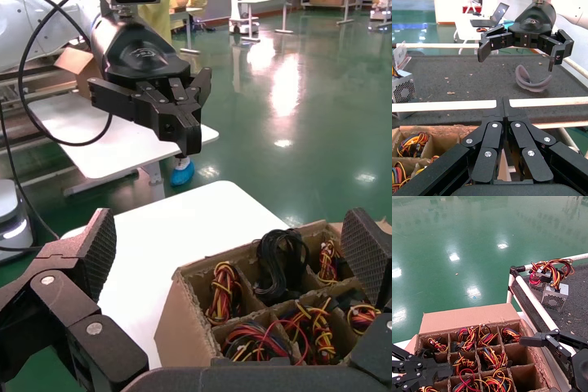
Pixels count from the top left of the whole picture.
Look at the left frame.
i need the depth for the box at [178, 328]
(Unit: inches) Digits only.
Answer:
18.4
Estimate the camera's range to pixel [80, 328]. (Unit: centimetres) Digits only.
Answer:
8.1
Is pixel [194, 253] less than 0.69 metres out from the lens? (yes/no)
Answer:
No
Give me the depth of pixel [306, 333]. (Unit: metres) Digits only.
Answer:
0.419
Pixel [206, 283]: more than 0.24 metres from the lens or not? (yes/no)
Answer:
Yes
